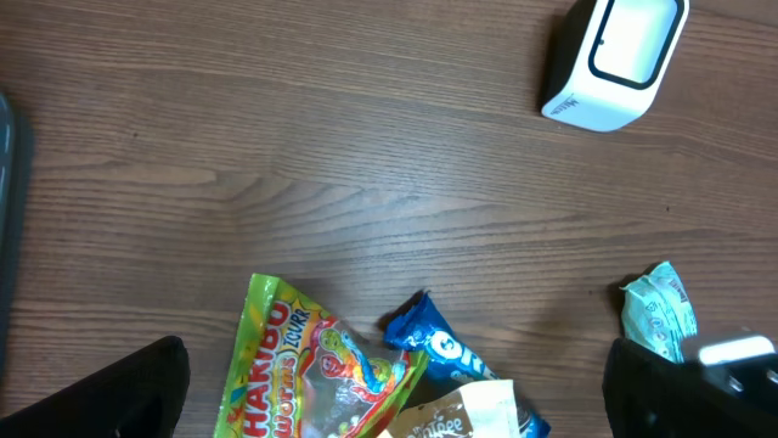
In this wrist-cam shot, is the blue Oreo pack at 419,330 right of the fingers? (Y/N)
Y

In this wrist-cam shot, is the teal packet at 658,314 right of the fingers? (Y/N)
Y

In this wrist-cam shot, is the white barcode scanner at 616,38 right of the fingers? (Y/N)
Y

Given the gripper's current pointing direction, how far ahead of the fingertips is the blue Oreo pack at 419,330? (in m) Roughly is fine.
0.20 m

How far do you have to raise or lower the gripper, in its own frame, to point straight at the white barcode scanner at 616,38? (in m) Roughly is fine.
0.06 m up

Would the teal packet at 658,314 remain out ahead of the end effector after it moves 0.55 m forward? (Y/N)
N

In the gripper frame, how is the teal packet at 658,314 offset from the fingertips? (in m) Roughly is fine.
0.26 m right / 0.18 m down / 0.23 m forward

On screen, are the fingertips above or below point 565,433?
above

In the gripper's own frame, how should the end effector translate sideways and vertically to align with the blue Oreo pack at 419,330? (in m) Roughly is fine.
0.03 m right / 0.17 m down

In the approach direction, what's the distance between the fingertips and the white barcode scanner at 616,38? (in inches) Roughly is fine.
12 in

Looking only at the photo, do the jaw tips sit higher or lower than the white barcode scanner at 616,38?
lower

